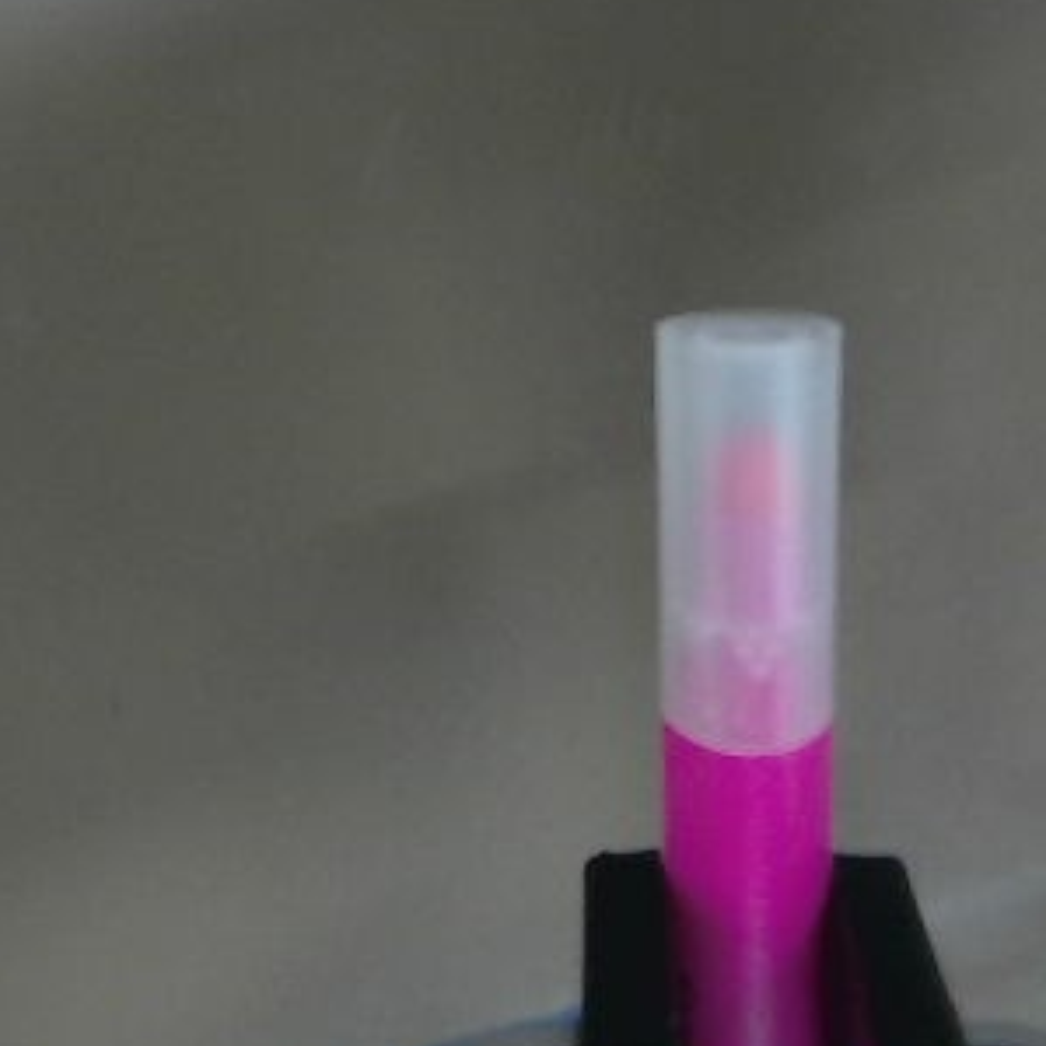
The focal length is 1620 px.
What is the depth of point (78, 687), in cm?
19.5
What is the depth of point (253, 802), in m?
0.197
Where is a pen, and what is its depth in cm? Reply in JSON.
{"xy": [743, 383], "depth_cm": 13.7}
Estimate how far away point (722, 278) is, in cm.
18.0
